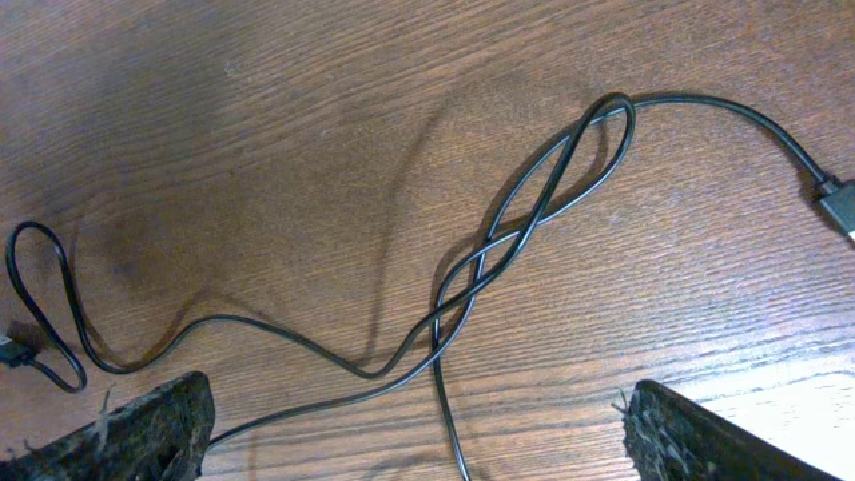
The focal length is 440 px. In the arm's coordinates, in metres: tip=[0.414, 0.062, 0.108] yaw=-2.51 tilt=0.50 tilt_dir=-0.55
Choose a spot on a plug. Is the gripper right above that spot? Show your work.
Plug: at (835, 206)
Spot straight below the gripper: (473, 319)
Error right in the image ≈ 0.144 m
Error up in the image ≈ 0.051 m
Image right, in the arm's axes = (cos(yaw), sin(yaw)) = (cos(-2.51), sin(-2.51)) = (-0.807, -0.590)
Image up, in the arm's axes = (-sin(yaw), cos(yaw)) = (0.590, -0.807)
Move = error right · image right + error up · image up = 0.144 · (-0.807, -0.590) + 0.051 · (0.590, -0.807) = (-0.086, -0.126) m
Target = tip + move = (0.414, 0.062) + (-0.086, -0.126) = (0.328, -0.064) m
Length of the move = √((-0.086)² + (-0.126)²) = 0.153 m
Lined up (within 0.02 m)? 0.153 ≥ 0.02, so no
